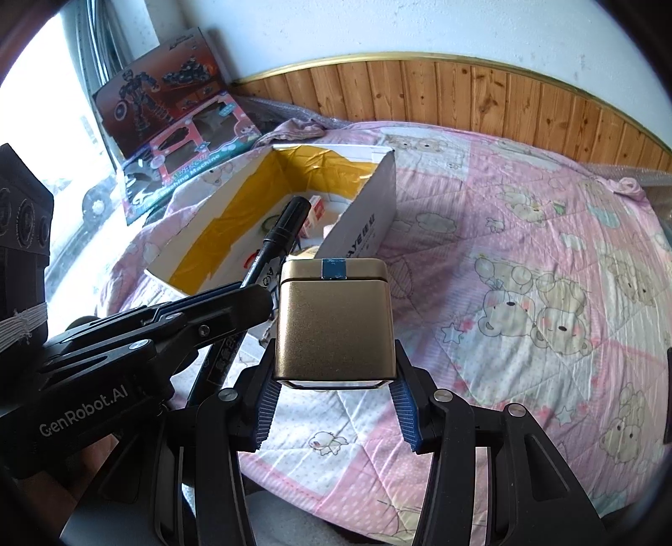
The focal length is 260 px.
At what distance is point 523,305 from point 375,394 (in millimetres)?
220

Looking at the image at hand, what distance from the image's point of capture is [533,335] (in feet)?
0.791

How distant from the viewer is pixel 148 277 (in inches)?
18.21

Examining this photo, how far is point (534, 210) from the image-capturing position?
0.362 meters

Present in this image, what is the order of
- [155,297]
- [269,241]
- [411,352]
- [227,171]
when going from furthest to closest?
[227,171], [155,297], [411,352], [269,241]

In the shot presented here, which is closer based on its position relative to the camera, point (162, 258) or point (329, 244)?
point (329, 244)

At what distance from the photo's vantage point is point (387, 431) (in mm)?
223

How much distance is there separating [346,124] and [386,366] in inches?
30.98

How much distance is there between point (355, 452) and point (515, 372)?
19.5cm

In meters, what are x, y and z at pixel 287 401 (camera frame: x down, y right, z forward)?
(0.137, -0.051, 0.263)

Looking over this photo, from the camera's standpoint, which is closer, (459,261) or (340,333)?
(340,333)

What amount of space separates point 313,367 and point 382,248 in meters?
0.304

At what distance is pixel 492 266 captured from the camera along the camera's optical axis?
31.5 centimetres

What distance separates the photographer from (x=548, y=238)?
0.319 metres

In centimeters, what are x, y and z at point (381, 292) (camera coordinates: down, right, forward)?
(0.6, 1.9, 10.3)

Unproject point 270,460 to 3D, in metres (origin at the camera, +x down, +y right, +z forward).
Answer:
(0.196, -0.067, 0.222)

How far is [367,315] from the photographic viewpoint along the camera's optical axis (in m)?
0.098

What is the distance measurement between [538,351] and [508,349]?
0.045m

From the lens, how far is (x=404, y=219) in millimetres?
404

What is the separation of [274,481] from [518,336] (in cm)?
32.2

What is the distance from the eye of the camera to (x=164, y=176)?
610mm

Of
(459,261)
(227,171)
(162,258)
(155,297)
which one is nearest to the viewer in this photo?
(162,258)

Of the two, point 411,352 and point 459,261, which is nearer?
point 411,352
